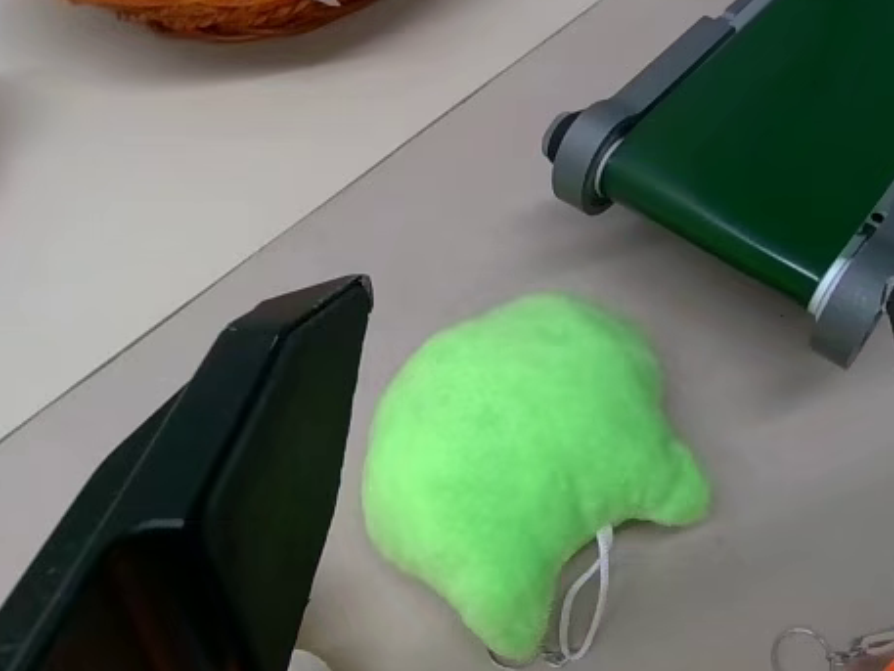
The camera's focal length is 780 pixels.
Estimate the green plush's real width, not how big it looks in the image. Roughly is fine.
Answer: 10 centimetres
